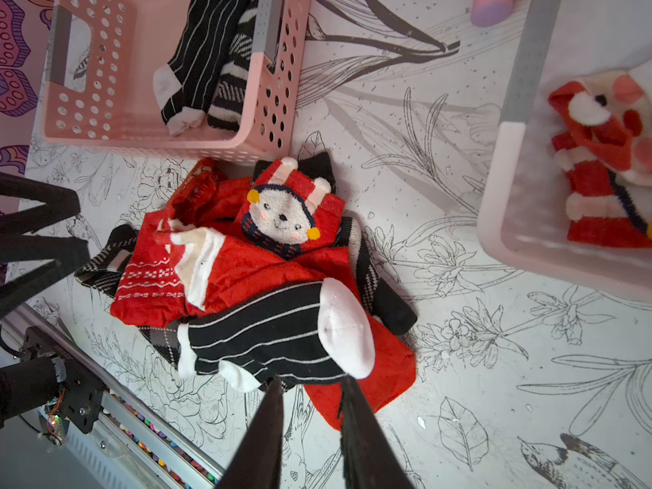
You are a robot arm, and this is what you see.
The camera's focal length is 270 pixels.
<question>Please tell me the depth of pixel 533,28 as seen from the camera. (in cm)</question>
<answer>13.7 cm</answer>
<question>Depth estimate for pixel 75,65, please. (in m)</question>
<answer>0.409 m</answer>
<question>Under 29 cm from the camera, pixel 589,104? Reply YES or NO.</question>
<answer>YES</answer>
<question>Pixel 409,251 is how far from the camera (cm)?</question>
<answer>23.6 cm</answer>
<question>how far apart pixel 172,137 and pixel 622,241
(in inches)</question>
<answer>16.5 in</answer>
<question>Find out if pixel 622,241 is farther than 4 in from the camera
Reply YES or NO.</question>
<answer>YES</answer>
